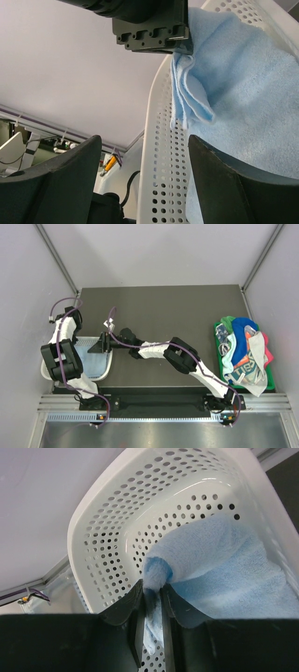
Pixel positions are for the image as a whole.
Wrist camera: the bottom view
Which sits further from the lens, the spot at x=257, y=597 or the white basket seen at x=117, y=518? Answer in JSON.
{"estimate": "white basket seen at x=117, y=518"}
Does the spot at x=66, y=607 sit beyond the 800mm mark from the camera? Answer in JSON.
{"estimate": false}
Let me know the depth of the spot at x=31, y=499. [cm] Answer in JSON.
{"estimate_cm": 17.8}
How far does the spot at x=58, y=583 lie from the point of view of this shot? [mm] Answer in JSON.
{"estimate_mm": 474}
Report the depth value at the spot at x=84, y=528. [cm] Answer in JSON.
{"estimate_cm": 23.0}
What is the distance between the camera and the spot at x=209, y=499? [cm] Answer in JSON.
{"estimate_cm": 19.6}
